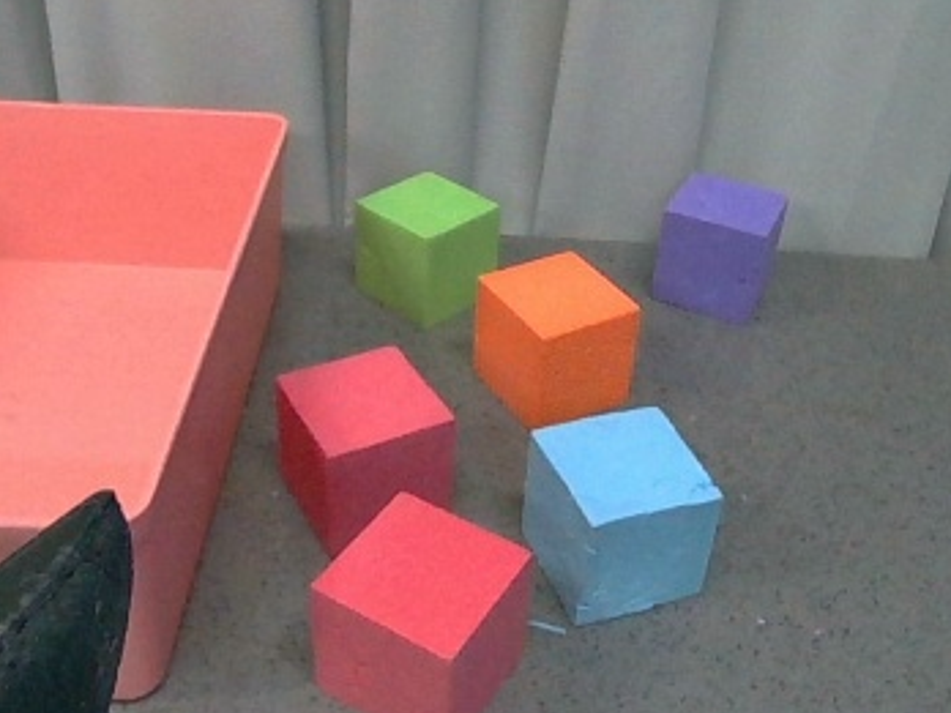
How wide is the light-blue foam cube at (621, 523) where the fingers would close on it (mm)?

87 millimetres

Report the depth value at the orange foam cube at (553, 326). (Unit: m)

0.531 metres

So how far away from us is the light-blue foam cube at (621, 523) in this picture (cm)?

42.3 centimetres

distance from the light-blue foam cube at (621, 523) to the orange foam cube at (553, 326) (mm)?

134 millimetres

